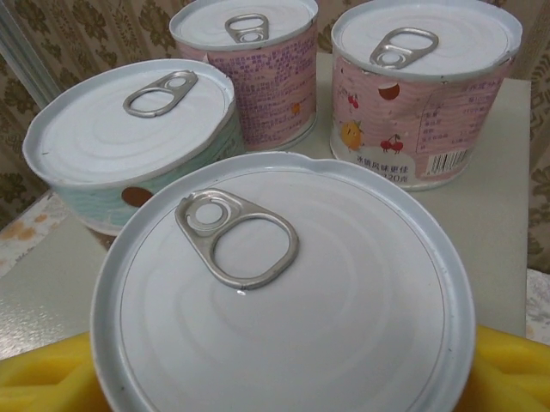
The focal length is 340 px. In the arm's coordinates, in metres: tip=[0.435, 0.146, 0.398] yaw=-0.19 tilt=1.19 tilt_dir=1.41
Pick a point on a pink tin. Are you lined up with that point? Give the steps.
Pink tin: pixel (423, 66)
Spot straight below the gripper: (281, 333)
Error right in the image: about 0.057 m
Error up in the image: about 0.083 m
Image right, in the arm's axes = (cos(yaw), sin(yaw)) = (cos(-0.19), sin(-0.19)) = (0.982, -0.189)
Image up, in the arm's axes = (-sin(yaw), cos(yaw)) = (0.189, 0.982)
Move = error right * image right + error up * image up = 0.057 * (0.982, -0.189) + 0.083 * (0.189, 0.982) = (0.072, 0.071) m
New position = tip + move = (0.435, 0.146) + (0.072, 0.071) = (0.507, 0.217) m
Length of the move = sqrt(0.072^2 + 0.071^2) = 0.101 m
Lined up (within 0.02 m)? 0.101 >= 0.02, so no
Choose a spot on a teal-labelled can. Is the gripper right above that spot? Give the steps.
Teal-labelled can: pixel (138, 126)
Spot straight below the gripper: (281, 333)
Error right in the image: about -0.046 m
Error up in the image: about 0.063 m
Image right, in the arm's axes = (cos(yaw), sin(yaw)) = (cos(-0.19), sin(-0.19)) = (0.982, -0.189)
Image up, in the arm's axes = (-sin(yaw), cos(yaw)) = (0.189, 0.982)
Move = error right * image right + error up * image up = -0.046 * (0.982, -0.189) + 0.063 * (0.189, 0.982) = (-0.033, 0.071) m
New position = tip + move = (0.435, 0.146) + (-0.033, 0.071) = (0.402, 0.217) m
Length of the move = sqrt((-0.033)^2 + 0.071^2) = 0.078 m
Lined up (within 0.02 m)? 0.078 >= 0.02, so no
